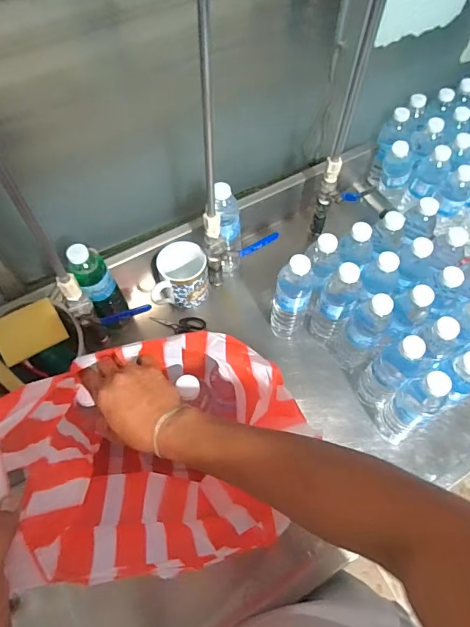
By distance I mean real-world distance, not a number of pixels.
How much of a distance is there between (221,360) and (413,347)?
26.6cm

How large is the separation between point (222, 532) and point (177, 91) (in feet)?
2.127

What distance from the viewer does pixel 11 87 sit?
0.695 metres

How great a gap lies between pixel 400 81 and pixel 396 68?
1.52 inches

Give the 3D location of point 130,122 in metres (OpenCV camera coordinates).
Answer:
(-0.203, -0.371, 0.827)

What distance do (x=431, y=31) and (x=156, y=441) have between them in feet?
2.834

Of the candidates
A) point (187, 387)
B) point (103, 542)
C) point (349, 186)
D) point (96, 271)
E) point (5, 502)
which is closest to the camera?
point (5, 502)

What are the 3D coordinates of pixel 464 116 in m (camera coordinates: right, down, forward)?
(0.463, -0.397, 0.861)

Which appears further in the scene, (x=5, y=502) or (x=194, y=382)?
(x=194, y=382)

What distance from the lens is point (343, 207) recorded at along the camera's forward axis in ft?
3.313

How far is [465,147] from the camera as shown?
32.70 inches

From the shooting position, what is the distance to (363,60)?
754 mm

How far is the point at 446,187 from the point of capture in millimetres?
855

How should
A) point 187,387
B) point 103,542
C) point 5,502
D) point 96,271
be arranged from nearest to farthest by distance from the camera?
point 5,502
point 103,542
point 187,387
point 96,271

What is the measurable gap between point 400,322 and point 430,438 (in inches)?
8.24

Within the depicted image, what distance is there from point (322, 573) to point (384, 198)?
768 millimetres

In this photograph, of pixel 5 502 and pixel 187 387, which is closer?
pixel 5 502

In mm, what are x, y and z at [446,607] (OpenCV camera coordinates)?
(138, 192, 278)

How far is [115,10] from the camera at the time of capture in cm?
71.3

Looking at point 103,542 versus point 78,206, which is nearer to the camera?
point 103,542

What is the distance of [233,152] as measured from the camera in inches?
33.96

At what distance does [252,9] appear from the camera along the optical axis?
0.835 m

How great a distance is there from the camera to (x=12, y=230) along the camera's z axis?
788mm
